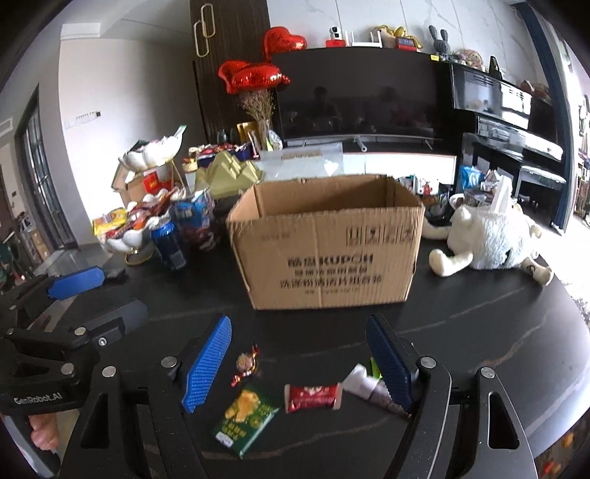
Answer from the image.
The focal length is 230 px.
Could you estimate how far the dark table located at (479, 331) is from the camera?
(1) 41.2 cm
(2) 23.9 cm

(2)

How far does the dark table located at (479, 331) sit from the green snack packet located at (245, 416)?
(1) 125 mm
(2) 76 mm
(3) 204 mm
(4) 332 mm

(4)

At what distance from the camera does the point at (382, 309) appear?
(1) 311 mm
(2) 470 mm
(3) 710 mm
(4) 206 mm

(1)

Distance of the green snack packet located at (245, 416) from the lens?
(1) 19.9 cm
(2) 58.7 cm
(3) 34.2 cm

(1)

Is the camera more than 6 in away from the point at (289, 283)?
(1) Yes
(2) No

(1)

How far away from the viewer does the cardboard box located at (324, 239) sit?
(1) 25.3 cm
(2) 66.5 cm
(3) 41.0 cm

(1)

